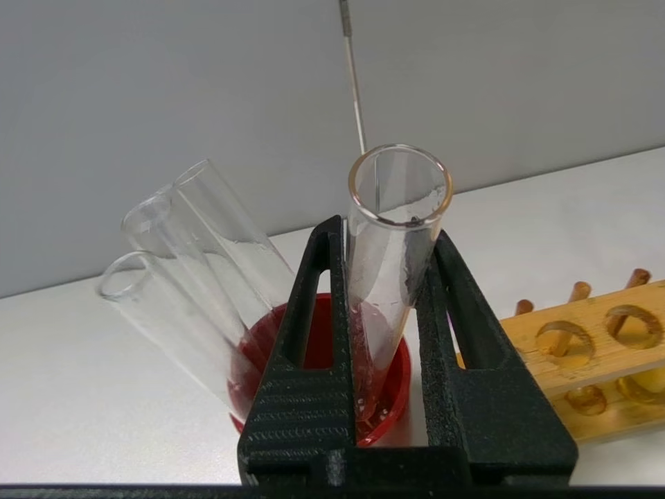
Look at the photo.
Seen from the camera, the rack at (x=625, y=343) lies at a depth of 18 centimeters.
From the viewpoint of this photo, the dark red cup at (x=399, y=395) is 17 centimeters away.
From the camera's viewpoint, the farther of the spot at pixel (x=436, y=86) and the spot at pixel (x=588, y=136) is the spot at pixel (x=588, y=136).
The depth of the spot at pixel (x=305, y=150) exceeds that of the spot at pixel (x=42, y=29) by 8 centimeters.
